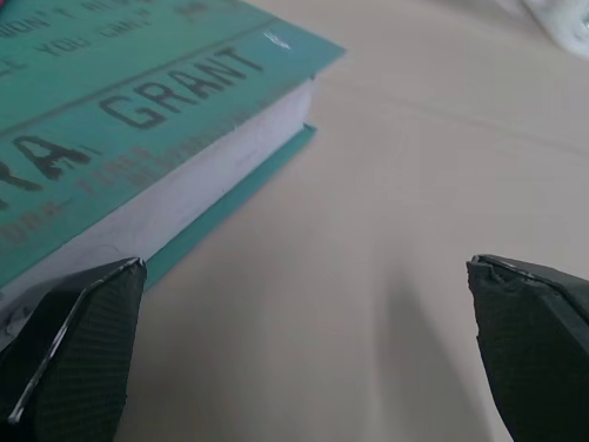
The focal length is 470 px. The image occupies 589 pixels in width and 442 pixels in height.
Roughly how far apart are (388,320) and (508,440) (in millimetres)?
35

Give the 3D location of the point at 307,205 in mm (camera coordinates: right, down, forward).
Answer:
(4, -5, 137)

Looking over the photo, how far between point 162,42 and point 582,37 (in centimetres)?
36.1

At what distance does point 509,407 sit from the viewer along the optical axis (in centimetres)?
8.2

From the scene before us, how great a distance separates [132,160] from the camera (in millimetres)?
98

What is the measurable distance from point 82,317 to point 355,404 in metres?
0.061

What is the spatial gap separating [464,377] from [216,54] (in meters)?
0.111

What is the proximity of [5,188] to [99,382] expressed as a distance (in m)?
0.040

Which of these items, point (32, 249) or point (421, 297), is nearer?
point (32, 249)

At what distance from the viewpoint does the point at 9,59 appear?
11.2 centimetres

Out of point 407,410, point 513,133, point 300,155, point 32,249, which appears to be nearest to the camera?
point 32,249

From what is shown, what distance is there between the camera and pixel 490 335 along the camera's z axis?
9.0 cm

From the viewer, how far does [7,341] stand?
0.072 m

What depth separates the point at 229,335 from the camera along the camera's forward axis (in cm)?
10.1

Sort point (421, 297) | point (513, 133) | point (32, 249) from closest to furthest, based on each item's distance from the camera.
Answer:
point (32, 249) < point (421, 297) < point (513, 133)

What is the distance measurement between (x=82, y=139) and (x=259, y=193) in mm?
54

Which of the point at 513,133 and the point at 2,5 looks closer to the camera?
the point at 2,5

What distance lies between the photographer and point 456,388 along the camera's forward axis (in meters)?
0.107

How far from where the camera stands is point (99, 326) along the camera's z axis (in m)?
0.070

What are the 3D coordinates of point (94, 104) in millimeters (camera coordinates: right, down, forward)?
(-47, -28, 106)

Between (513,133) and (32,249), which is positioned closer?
(32,249)

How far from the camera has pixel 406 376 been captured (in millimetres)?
106

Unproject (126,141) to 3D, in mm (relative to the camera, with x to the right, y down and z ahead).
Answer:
(-37, -18, 100)
